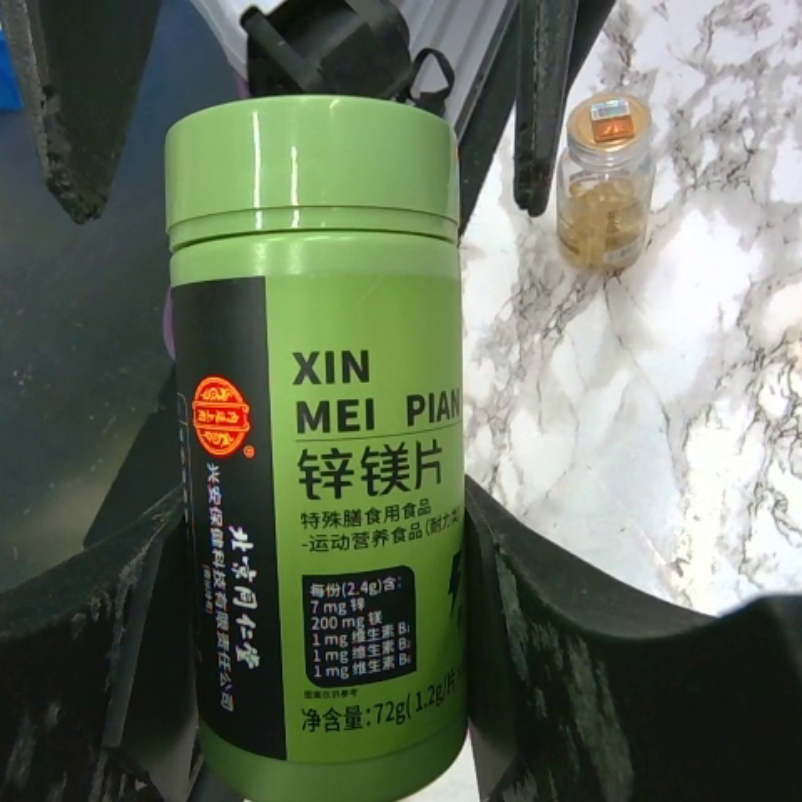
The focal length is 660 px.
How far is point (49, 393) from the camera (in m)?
0.467
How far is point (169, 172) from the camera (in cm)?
10.1
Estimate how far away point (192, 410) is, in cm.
10.0
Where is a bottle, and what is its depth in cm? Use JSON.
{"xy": [313, 208], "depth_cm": 8.9}
